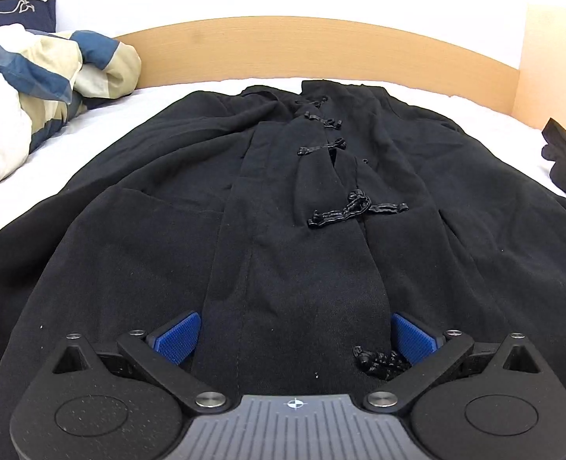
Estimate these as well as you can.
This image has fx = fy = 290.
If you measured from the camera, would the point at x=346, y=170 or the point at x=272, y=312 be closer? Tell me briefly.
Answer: The point at x=272, y=312, by the look of it.
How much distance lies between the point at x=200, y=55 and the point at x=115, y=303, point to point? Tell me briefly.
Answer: They're about 93.7 cm apart.
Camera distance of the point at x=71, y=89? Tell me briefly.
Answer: That's 42.6 cm.
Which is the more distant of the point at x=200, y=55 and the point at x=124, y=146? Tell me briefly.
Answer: The point at x=200, y=55 is further away.
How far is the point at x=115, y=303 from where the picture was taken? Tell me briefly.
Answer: Depth: 13.6 cm.
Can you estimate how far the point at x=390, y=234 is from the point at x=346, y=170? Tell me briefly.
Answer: That's roughly 9.5 cm.
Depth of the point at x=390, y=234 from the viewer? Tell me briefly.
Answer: 18.2 cm from the camera.
